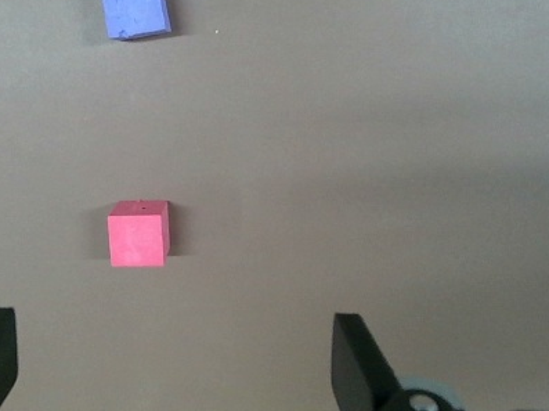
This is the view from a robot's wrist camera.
**Question:** Quick check: the red-pink cube near 136,223 wider than 3 centimeters? (Y/N)
**Answer:** Y

**Question:** how far away is the purple-blue cube near 136,8 from the red-pink cube near 136,223
**Answer:** ~23.1 centimeters

